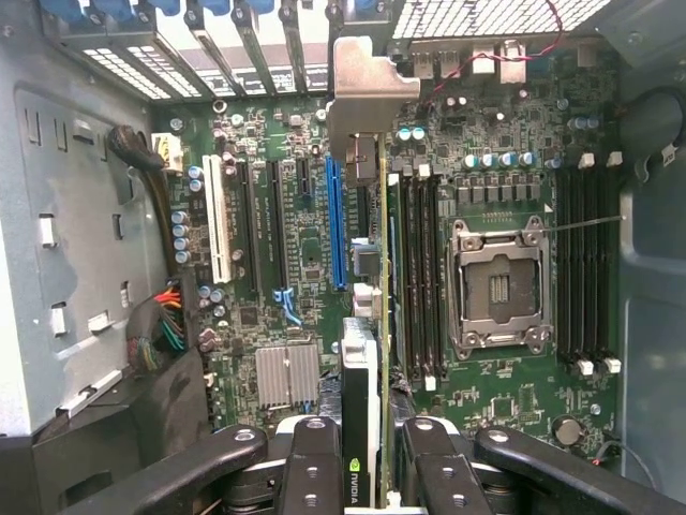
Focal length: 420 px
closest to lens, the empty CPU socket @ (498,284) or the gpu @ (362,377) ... gpu
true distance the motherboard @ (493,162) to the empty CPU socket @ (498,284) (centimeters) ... 8.8
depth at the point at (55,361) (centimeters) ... 17.6
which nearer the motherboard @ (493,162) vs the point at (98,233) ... point at (98,233)
